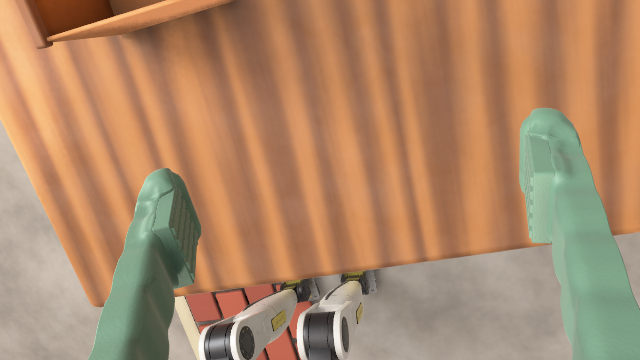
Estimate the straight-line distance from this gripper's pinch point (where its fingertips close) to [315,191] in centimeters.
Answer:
26.0

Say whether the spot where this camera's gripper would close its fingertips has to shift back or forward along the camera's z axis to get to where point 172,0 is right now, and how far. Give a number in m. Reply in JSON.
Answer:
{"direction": "forward", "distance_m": 0.117}

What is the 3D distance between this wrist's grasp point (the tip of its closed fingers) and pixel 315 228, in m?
0.278

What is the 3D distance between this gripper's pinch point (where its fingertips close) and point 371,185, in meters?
0.251

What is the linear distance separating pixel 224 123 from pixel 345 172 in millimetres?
122

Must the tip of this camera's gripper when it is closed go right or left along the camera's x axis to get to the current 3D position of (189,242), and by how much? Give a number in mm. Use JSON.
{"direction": "left", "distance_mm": 58}

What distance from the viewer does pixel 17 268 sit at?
1.630m

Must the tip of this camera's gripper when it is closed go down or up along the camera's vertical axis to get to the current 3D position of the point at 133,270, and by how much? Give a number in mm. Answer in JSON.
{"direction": "down", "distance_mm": 27}

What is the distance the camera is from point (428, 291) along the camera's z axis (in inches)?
55.19

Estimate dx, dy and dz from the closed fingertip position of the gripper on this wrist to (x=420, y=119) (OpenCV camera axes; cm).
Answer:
(7.7, -5.1, 21.9)

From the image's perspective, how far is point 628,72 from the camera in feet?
1.172

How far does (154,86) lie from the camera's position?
423 mm

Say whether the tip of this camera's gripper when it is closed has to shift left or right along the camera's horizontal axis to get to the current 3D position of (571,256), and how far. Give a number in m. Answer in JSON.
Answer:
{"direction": "right", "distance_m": 0.045}

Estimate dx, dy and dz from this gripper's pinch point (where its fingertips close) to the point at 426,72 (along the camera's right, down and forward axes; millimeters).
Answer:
(78, -89, 204)

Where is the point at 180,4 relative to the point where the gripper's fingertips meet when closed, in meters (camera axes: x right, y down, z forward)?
(-0.106, -0.118, 0.134)

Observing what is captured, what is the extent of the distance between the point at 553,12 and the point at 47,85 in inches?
17.87

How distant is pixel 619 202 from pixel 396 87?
0.218 metres

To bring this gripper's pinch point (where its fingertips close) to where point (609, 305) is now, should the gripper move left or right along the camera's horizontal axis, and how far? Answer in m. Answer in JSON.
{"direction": "right", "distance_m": 0.044}

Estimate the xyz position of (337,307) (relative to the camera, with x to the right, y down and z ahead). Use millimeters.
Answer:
(38, 279, 995)

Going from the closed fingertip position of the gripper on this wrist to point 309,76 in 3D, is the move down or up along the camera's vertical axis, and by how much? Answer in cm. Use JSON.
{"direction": "up", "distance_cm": 8.9}
